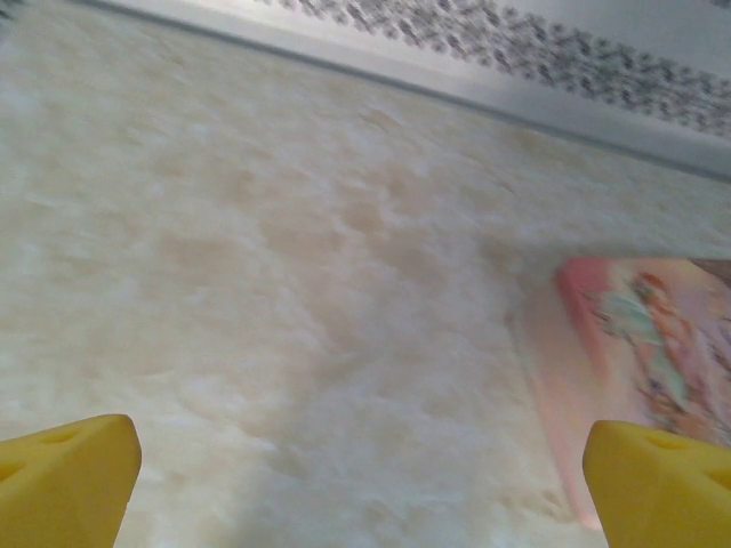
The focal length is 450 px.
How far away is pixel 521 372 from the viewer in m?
0.367

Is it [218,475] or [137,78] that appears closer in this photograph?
[218,475]

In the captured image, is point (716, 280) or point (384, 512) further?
point (716, 280)

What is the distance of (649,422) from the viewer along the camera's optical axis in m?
0.269

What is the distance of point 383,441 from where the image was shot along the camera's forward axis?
0.308 m

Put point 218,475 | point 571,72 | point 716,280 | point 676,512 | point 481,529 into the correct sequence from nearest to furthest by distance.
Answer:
point 676,512, point 218,475, point 481,529, point 716,280, point 571,72

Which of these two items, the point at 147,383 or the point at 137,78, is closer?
the point at 147,383

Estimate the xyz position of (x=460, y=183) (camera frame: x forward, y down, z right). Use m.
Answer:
(0.471, -0.099, 0.108)

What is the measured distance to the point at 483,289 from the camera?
40.4 cm

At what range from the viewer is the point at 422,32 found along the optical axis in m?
0.511

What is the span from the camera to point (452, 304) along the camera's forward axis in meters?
0.386

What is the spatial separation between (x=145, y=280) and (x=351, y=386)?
0.167 meters

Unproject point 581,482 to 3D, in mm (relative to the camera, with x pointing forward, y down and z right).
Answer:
(312, 144, 157)

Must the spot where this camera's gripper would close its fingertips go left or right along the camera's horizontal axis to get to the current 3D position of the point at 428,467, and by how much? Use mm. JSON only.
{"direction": "right", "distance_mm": 48}

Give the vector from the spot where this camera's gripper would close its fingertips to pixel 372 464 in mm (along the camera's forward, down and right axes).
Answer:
(205, 90, 9)

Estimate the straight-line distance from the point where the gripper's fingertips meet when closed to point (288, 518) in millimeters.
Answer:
211

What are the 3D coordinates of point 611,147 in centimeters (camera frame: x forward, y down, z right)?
(62.9, -18.3, 35.8)

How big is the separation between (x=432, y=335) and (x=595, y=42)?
16.28 inches

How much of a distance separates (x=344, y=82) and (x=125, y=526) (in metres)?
0.460

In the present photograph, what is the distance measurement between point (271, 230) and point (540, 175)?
326mm

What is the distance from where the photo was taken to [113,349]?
11.49 inches

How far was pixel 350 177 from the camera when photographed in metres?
0.433

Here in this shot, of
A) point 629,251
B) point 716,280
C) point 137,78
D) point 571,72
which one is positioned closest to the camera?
point 716,280

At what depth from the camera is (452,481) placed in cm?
30.6

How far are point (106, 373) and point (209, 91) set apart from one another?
0.293 meters

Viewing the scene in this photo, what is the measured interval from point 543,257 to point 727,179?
440mm

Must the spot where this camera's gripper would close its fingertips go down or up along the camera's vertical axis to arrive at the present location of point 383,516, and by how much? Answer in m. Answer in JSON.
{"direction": "down", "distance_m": 0.117}
